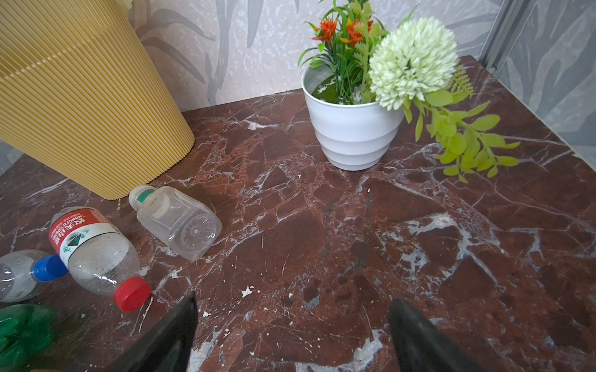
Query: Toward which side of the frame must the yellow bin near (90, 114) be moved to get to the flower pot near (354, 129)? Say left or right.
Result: right
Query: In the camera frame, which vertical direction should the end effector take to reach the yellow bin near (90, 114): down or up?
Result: up
